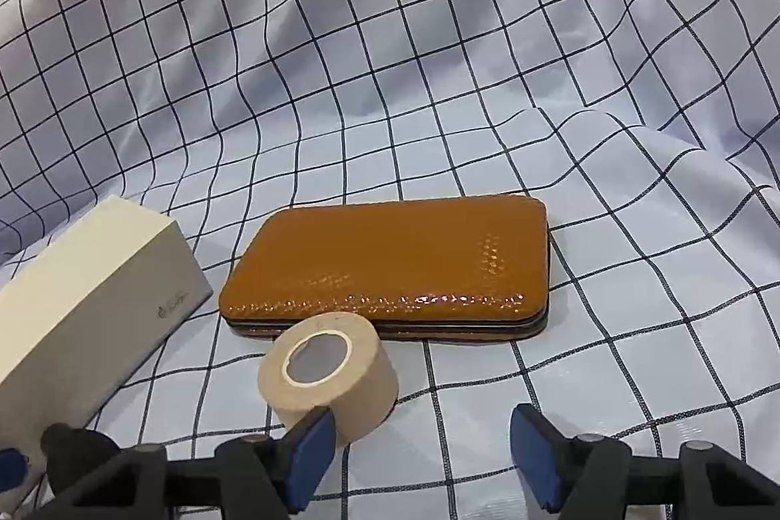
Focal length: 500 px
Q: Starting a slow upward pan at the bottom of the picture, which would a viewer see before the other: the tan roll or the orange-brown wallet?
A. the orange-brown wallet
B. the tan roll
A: B
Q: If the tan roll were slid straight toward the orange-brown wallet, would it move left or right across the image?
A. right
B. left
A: A
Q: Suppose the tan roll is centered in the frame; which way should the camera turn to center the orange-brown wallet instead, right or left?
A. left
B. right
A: B
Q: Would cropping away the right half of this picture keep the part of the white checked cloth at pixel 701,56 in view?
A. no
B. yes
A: A
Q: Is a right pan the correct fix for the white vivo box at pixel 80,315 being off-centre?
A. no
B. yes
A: A
